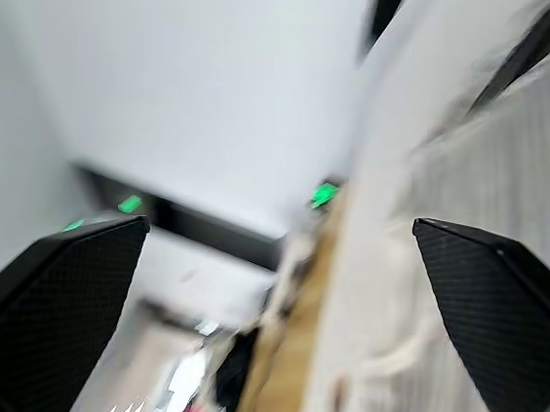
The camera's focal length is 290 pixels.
What depth would a depth sensor at the camera report for the point at 497,308 (centimetres)? Tell me briefly.
Answer:
Maybe 5.9 centimetres.
Taking 10 centimetres as the threshold, is the point at 498,175 beyond it from the camera? Answer yes or no.
Answer:
yes
Is the point at 470,202 nearer to the point the photo was taken from than the point at 103,316? Answer yes or no.
Answer:
no
